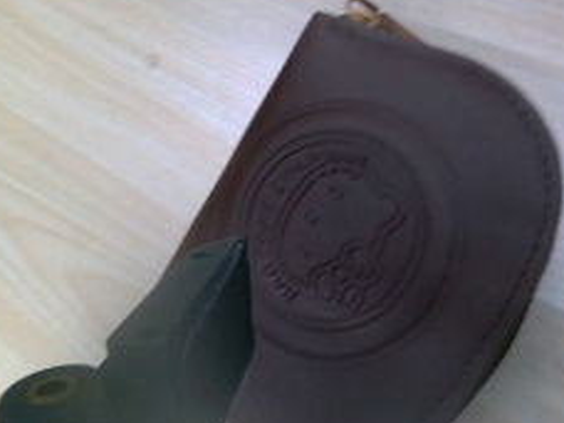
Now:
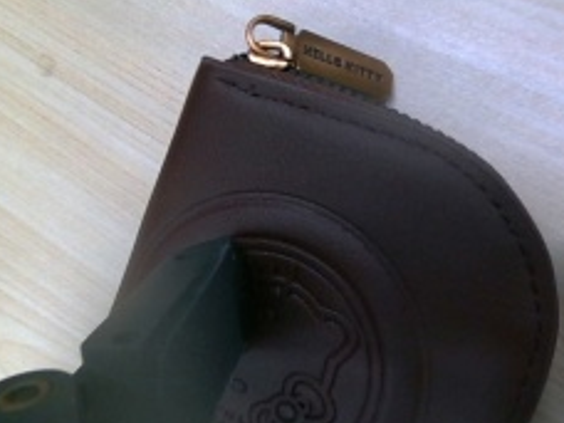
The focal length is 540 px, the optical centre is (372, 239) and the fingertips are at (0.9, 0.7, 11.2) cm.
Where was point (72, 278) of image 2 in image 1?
[151, 217]
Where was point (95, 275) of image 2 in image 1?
[171, 214]
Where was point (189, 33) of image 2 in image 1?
[268, 33]
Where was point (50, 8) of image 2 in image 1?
[161, 22]
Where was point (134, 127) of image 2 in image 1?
[215, 100]
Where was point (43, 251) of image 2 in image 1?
[129, 197]
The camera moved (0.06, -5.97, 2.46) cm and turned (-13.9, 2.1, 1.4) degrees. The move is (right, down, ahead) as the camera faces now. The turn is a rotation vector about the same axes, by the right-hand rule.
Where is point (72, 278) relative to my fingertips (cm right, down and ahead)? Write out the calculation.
In image 1: (151, 217)
Lens distortion: small
With the camera's turn undone = (151, 217) rotated by (13.9, -2.1, -1.4) degrees = (116, 86)
Shift in y = 86 − 278 = -192 px
Pixels from centre = 86 − 239 = -153 px
Depth = (focal length × move down − pixels from centre × move ahead) ÷ shift = (540 × (-5.97) − (-153) × 2.46) ÷ (-192) = (-3223.8 − (-376.38)) ÷ (-192) = -2847.42 ÷ (-192) = 14.8 cm
Right of the camera = (x − centre x) × depth ÷ focal length = (72 − 372) × 14.8 ÷ 540 = -8.2 cm
Down from the camera = (y − centre y) × depth ÷ focal length = (278 − 239) × 14.8 ÷ 540 = 1.1 cm
From the fingertips = (right, down, depth) − fingertips = (-8.2, 1.1, 14.8) − (0.9, 0.7, 11.2) = (-9.1, 0.4, 3.6) cm
If I closed now, would that point be between the fingertips? no
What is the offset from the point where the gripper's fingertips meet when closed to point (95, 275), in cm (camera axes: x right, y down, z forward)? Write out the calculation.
In image 1: (171, 214)
Lens distortion: small
With the camera's turn undone = (171, 214) rotated by (13.9, -2.1, -1.4) degrees = (137, 83)
Shift in y = 83 − 275 = -192 px
Pixels from centre = 83 − 239 = -156 px
Depth = (focal length × move down − pixels from centre × move ahead) ÷ shift = (540 × (-5.97) − (-156) × 2.46) ÷ (-192) = (-3223.8 − (-383.76)) ÷ (-192) = -2840.04 ÷ (-192) = 14.8 cm
Right of the camera = (x − centre x) × depth ÷ focal length = (95 − 372) × 14.8 ÷ 540 = -7.6 cm
Down from the camera = (y − centre y) × depth ÷ focal length = (275 − 239) × 14.8 ÷ 540 = 1.0 cm
From the fingertips = (right, down, depth) − fingertips = (-7.6, 1.0, 14.8) − (0.9, 0.7, 11.2) = (-8.5, 0.3, 3.6) cm
If I closed now, would that point be between the fingertips? no
